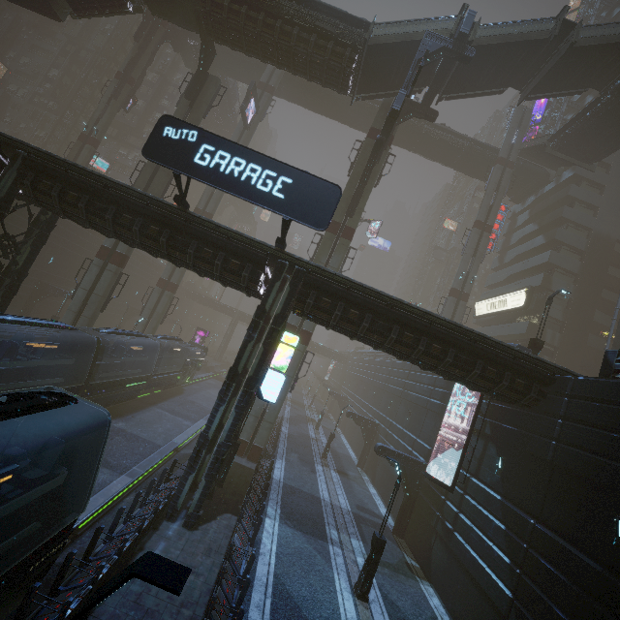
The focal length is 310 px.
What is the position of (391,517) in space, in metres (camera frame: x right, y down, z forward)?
(6.02, 15.29, 22.81)

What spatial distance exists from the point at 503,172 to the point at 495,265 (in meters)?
14.2

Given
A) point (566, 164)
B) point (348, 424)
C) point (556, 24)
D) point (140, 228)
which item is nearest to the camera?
point (140, 228)

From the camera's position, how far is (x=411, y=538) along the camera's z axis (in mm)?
19656

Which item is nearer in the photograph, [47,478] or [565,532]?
[47,478]

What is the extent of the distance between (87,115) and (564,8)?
2720 inches

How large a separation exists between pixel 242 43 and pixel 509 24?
19141 mm

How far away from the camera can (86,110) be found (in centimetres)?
5750

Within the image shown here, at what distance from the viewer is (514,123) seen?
3906 cm

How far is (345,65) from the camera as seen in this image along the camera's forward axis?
21750mm

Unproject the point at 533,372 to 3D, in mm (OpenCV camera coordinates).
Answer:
(9848, 2756, 13672)

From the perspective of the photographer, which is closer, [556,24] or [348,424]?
[556,24]

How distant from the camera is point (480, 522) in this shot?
14.5 metres

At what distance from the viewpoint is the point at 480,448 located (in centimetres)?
1688

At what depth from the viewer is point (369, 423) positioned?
107 feet

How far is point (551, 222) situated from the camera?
38.3 m

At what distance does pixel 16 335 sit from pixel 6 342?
7.63ft

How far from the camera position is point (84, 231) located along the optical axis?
36.1 m

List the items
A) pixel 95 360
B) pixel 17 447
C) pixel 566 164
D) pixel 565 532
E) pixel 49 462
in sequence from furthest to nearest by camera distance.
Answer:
pixel 566 164, pixel 95 360, pixel 565 532, pixel 17 447, pixel 49 462

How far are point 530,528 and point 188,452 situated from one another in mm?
19417

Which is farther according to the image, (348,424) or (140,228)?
(348,424)

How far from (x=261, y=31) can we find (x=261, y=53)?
4.79 ft

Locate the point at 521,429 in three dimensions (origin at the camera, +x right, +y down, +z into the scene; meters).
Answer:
(10.06, 5.68, 14.73)
